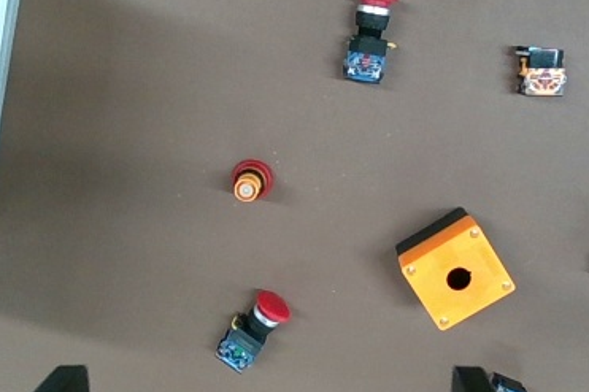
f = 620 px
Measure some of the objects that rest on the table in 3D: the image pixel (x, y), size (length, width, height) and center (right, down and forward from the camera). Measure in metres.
- yellow block: [451, 265], [0.082, 0.077, 0.064], [0.144, 0.062, 0.569] m
- small toy figure: [253, 180], [0.035, 0.029, 0.045], [-0.039, -0.016, 0.570] m
- small toy figure: [248, 332], [0.080, 0.038, 0.031], [-0.041, 0.129, 0.613] m

